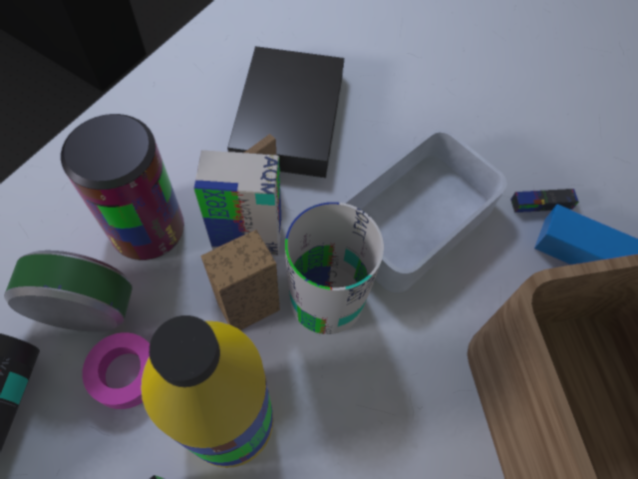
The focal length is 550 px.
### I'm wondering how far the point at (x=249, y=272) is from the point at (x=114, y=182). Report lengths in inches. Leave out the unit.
4

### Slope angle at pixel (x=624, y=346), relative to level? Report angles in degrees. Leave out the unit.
90

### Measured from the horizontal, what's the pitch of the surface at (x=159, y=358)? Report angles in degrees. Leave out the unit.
0

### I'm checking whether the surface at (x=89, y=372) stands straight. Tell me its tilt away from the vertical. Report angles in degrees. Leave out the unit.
90

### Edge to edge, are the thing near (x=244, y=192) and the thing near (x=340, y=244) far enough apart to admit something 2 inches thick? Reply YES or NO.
NO

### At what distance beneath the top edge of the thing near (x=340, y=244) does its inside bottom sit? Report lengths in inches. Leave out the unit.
4

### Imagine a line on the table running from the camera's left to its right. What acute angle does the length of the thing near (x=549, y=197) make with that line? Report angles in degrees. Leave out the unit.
5

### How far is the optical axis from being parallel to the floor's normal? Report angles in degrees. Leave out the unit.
28

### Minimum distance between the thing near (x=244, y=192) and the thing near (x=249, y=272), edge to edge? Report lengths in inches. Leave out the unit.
1

